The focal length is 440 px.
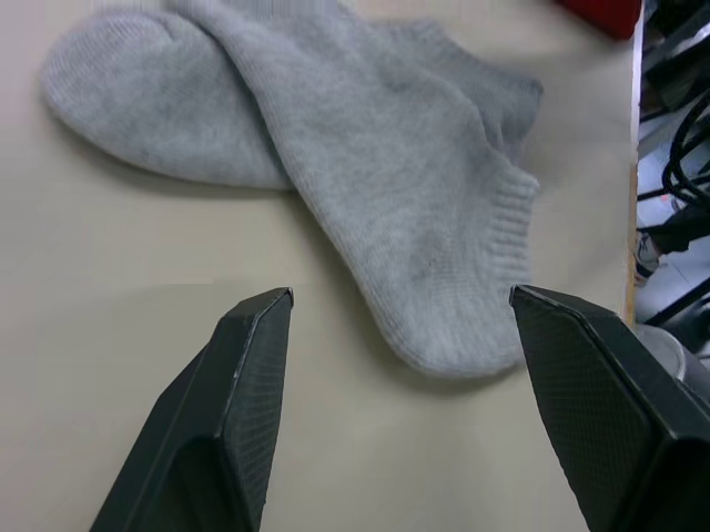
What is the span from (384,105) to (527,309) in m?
0.100

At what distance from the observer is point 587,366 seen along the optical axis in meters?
0.068

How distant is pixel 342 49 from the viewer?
0.536 ft

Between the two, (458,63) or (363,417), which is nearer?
(363,417)

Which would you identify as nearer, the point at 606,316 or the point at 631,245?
the point at 606,316

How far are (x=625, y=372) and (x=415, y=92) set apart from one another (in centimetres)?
13.8

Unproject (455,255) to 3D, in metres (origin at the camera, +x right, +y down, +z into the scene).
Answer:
(0.034, -0.003, 0.146)

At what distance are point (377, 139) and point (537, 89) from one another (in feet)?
0.377

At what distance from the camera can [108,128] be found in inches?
4.36

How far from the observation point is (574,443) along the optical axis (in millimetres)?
72

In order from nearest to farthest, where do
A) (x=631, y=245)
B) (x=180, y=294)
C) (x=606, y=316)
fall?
1. (x=606, y=316)
2. (x=180, y=294)
3. (x=631, y=245)

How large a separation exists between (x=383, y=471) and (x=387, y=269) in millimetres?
53

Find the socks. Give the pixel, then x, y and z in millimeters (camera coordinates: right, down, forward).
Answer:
(366, 165), at (4, -32, 143)

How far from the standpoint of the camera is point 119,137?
0.111 meters

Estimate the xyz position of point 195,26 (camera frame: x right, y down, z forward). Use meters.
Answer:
(-0.048, -0.072, 0.131)

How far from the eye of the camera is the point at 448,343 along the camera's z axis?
125mm

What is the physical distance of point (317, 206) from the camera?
12.7cm

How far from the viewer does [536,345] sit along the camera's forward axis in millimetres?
90
